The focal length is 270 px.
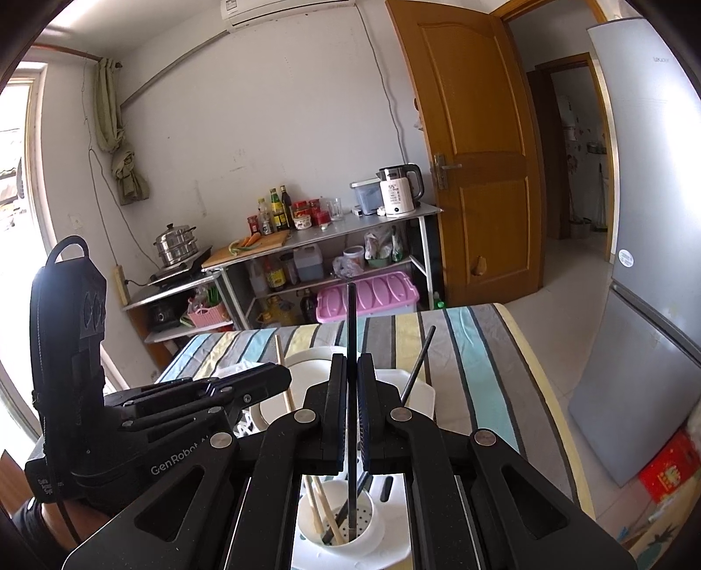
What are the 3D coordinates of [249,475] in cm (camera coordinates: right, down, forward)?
(-2.9, 5.3, 6.3)

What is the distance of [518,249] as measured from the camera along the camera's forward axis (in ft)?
4.75

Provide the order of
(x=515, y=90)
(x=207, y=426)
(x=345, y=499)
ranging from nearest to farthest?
(x=207, y=426), (x=345, y=499), (x=515, y=90)

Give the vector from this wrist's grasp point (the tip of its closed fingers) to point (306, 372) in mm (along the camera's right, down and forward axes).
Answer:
(-56, 65, 210)

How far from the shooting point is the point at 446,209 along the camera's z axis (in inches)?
50.96

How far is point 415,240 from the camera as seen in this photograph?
155.4 cm

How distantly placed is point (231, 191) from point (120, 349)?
1.18 metres

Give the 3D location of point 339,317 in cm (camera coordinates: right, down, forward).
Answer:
(-4.3, 11.2, 132.8)

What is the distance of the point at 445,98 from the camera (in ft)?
3.39

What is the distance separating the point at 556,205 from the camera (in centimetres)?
213.7

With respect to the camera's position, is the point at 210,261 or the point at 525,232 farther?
the point at 525,232

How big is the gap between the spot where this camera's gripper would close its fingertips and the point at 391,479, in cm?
19.9

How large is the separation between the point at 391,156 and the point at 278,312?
1193 millimetres

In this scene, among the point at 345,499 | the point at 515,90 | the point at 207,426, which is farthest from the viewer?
the point at 515,90

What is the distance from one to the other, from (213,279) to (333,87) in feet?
4.26

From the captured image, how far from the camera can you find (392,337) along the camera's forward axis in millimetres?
475

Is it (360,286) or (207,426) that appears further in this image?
(360,286)

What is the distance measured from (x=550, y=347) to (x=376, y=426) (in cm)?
156.0

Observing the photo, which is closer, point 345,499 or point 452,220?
point 345,499

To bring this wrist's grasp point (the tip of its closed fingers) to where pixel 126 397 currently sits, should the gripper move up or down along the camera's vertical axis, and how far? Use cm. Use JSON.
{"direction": "down", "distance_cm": 3.0}

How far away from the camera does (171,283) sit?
121.8 centimetres

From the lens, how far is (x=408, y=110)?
136.3 centimetres

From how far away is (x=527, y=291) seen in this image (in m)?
1.59

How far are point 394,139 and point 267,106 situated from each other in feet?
2.65

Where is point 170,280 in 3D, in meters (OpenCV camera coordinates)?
(-0.944, -0.076, 1.209)

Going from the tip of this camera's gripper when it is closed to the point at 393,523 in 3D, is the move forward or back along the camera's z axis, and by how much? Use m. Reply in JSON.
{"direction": "forward", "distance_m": 0.056}

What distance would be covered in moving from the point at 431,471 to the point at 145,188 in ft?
6.68
